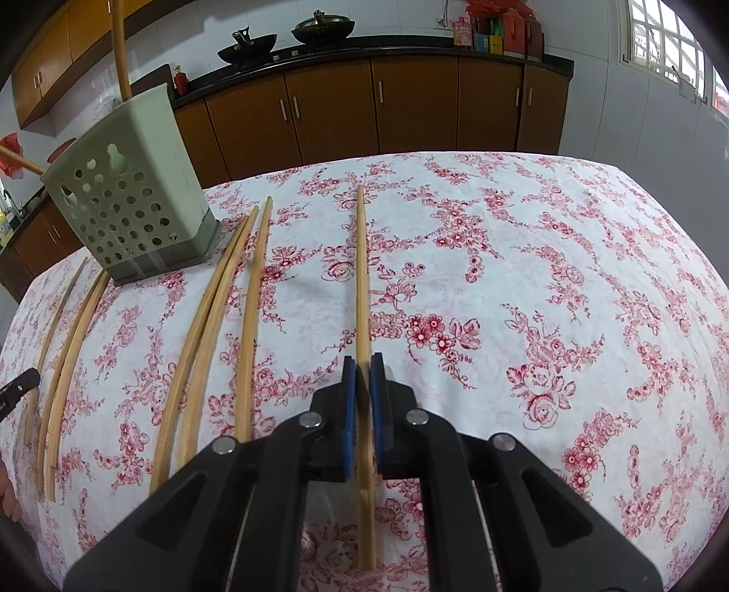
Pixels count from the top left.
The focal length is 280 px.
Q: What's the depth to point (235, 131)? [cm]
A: 103.8
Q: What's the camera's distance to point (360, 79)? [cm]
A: 96.1
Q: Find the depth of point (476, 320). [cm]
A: 14.3
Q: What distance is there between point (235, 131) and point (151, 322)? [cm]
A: 125.9
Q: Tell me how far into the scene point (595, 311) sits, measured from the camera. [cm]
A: 13.6
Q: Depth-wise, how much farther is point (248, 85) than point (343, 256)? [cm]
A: 69.9
